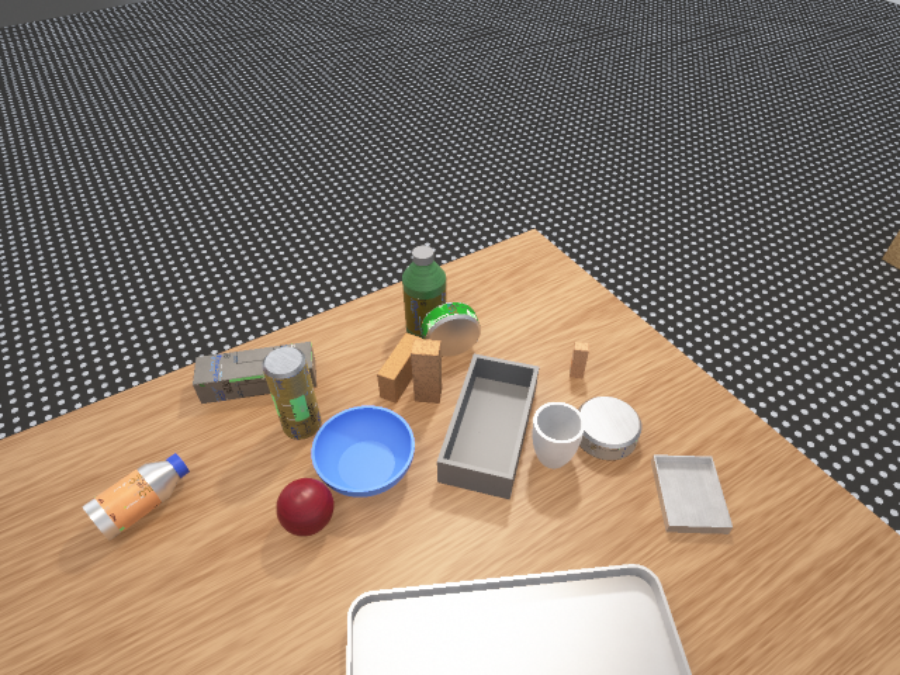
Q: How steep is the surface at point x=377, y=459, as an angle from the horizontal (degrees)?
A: 0 degrees
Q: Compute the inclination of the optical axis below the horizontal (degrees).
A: 46 degrees
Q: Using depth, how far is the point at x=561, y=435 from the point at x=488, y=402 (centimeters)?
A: 11.4 cm
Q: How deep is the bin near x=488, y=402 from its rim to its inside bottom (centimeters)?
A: 4.2 cm
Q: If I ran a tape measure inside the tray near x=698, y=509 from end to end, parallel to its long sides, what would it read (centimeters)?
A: 9.4 cm
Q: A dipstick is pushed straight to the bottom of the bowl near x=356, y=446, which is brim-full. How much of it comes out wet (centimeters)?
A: 4.1 cm
